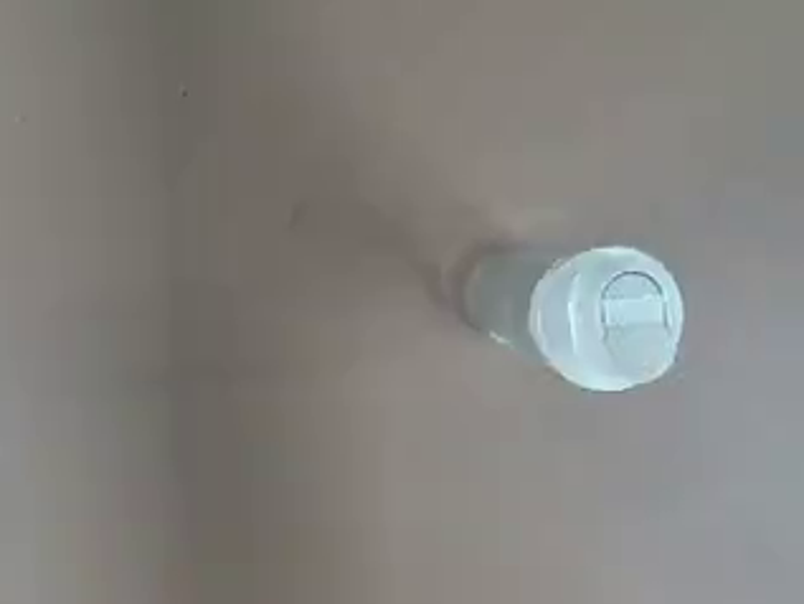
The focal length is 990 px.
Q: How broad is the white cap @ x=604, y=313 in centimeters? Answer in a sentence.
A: For the white cap @ x=604, y=313, the width is 6.5 centimeters.
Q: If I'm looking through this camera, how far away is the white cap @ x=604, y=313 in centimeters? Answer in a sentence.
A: From where the picture was taken, the white cap @ x=604, y=313 is about 38.3 centimeters away.
